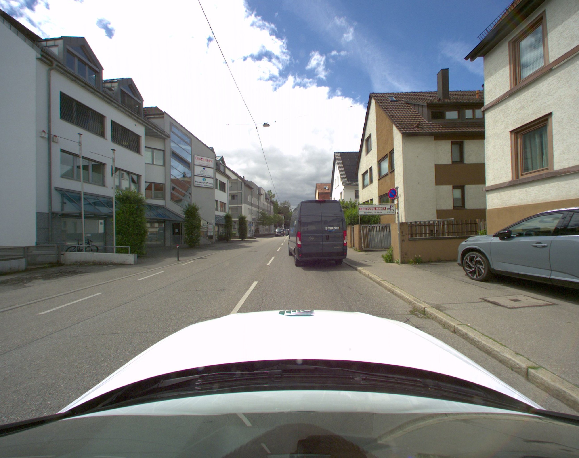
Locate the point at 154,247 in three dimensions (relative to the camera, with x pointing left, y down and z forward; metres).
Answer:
(12.33, 1.74, 19.25)

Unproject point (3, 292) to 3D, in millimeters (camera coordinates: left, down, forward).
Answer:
(7908, 1738, 5907)

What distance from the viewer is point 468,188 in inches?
540

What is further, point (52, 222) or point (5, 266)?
point (52, 222)

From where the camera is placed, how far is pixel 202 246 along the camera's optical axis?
20589mm

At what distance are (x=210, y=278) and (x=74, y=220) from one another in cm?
1201

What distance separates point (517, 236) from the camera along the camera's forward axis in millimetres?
4356

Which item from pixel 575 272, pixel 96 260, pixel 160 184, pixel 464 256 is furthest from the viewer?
pixel 160 184

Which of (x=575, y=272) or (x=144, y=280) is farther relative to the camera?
(x=144, y=280)

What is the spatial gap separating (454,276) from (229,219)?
25.5 metres

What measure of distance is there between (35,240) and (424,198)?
21.6m

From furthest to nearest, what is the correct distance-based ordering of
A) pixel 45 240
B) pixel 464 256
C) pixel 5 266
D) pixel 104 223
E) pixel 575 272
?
pixel 104 223 → pixel 45 240 → pixel 5 266 → pixel 464 256 → pixel 575 272

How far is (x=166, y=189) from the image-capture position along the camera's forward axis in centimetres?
2052

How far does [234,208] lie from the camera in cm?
4687

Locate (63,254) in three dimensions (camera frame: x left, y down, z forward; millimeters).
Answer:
(11304, 1305, 10646)

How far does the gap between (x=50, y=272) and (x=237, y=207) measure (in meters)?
38.8

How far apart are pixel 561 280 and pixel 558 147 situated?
439cm

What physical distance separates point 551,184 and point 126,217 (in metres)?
17.5

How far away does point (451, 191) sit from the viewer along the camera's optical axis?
13.7m

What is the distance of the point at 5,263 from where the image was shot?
841cm

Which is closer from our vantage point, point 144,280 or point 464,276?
point 464,276

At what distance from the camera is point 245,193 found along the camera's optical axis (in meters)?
46.3

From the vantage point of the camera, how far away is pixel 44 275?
7987mm
